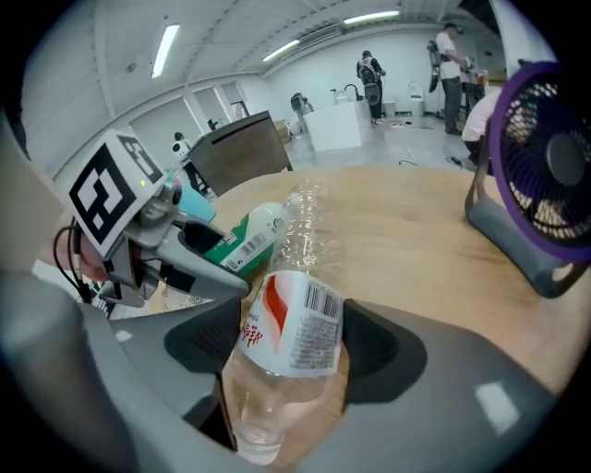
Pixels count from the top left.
> What distance separates the spot at <367, 284> from the camera (cm)?
11.4
> Distance of the spot at <307, 126> from the lens (cm)?
170.9
> Which is at a greater distance from the camera, the spot at <319, 169> or the spot at <355, 121>?
spot at <355, 121>
> I want to know how far the spot at <355, 123> is from the camera. Use cm.
137.7
> What's the spatial distance between the spot at <167, 264> and the spot at <319, 169> (cm)?
32.8
